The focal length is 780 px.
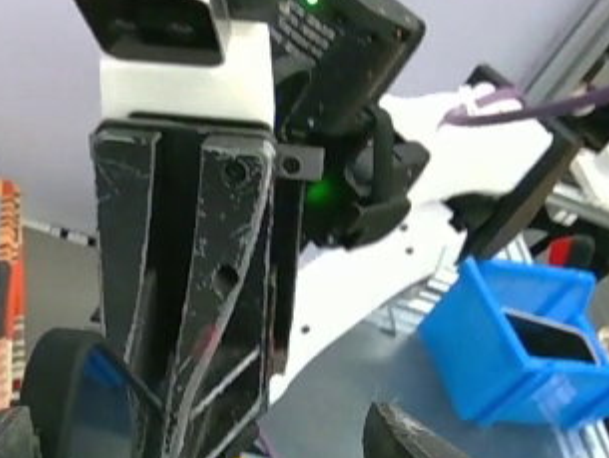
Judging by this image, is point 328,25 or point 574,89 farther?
point 574,89

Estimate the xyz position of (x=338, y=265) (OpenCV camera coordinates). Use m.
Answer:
(0.023, 0.027, 0.570)

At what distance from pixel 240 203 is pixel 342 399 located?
580mm

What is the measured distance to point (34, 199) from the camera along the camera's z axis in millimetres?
811

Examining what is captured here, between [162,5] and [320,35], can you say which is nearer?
[162,5]

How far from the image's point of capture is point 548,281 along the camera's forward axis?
0.951 m

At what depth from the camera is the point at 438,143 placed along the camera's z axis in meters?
0.470

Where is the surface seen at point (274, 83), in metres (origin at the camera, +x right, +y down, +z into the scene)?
(-0.013, -0.055, 0.309)

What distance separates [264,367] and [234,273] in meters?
0.045

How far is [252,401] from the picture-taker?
0.892 ft

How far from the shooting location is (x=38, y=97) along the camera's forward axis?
2.433ft

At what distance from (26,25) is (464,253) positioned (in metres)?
0.429

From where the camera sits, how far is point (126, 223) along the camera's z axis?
24.7 centimetres

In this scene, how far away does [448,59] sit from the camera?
0.779m

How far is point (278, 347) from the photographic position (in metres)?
0.289

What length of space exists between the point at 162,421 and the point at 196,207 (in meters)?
0.073

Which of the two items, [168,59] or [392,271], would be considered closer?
[168,59]

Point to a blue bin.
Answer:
[542, 345]
